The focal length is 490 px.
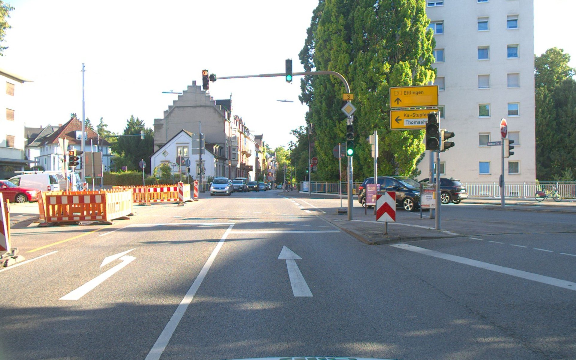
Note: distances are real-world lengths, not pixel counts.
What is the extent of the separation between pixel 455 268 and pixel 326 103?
3867 centimetres

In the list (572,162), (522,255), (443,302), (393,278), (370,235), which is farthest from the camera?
(572,162)

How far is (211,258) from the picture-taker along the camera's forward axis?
31.8 feet

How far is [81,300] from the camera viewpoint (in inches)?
251

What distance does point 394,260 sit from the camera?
9.35 m

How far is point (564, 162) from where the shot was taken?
72.1 meters

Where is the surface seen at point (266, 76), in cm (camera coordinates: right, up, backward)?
(-88, 401, -1976)

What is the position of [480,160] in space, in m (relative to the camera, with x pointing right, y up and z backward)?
(19.53, 1.84, -49.01)

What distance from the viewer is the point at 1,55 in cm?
1345

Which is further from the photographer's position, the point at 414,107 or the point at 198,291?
the point at 414,107

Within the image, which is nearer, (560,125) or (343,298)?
(343,298)

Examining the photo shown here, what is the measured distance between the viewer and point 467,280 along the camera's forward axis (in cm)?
765

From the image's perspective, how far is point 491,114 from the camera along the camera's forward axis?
159ft

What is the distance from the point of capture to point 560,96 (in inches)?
2970

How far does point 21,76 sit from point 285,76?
1828 inches

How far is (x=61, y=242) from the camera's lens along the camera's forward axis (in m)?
12.7

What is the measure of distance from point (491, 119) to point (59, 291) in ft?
159

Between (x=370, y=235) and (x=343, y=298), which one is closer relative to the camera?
(x=343, y=298)

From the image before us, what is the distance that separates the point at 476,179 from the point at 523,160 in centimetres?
474

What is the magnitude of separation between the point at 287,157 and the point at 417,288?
69.0m

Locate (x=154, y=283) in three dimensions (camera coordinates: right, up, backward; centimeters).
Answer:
(-203, -150, -741)

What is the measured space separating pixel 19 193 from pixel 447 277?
92.1 ft

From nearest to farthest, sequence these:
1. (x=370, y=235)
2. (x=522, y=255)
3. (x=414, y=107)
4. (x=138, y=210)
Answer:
(x=522, y=255) → (x=370, y=235) → (x=414, y=107) → (x=138, y=210)
